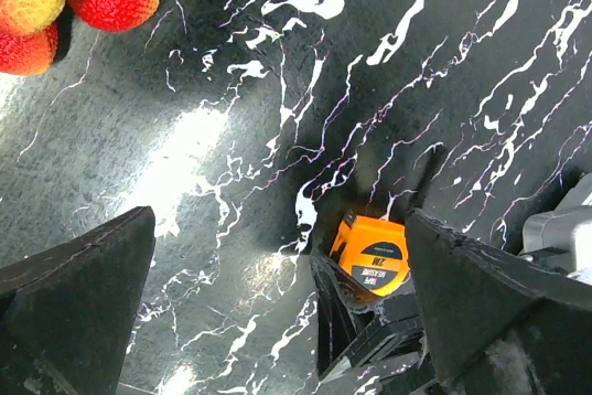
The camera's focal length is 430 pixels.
- Please tell me the depth of the tape measure as seen from the camera. I need it in cm. Use a full sentence.
- Along the camera's viewing axis, the tape measure is 29.5 centimetres out.
- Which direction and how far sideways to align the fingertips with the tape measure in cm? Use a full sentence.
- For the fingers to line up with the tape measure, the hand should shift 6.2 centimetres to the right.
